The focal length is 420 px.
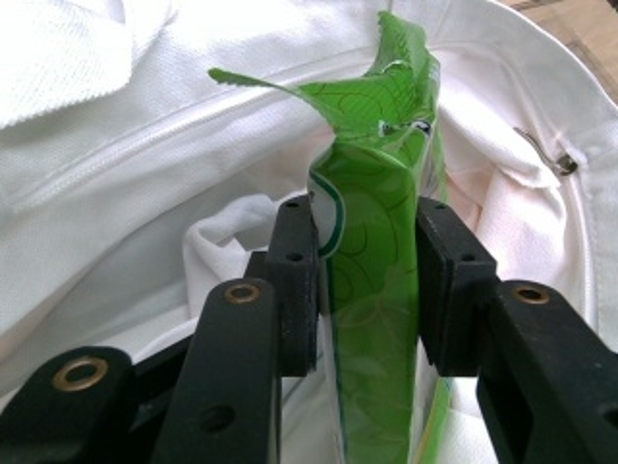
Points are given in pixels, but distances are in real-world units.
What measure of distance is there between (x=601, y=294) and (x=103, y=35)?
0.201 meters

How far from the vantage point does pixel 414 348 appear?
9.1 cm

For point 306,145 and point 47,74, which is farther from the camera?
point 306,145

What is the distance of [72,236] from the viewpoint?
131 mm

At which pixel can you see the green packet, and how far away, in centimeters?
[377,252], 8.4 centimeters

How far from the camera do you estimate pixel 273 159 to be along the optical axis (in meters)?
0.191

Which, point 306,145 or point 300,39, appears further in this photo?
point 306,145

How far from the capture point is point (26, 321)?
129 millimetres

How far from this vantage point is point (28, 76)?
0.287 ft

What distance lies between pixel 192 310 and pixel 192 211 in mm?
39

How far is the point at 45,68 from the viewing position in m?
0.090

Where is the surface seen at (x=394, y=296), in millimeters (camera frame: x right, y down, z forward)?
(18, 14, 87)

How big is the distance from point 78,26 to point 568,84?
18.2 cm

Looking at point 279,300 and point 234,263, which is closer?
point 279,300

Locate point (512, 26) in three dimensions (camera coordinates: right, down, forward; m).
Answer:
(0.084, -0.084, 0.166)

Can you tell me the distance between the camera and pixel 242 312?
0.069m

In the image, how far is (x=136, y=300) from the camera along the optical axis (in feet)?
0.554

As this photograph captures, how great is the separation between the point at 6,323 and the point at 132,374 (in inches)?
2.91
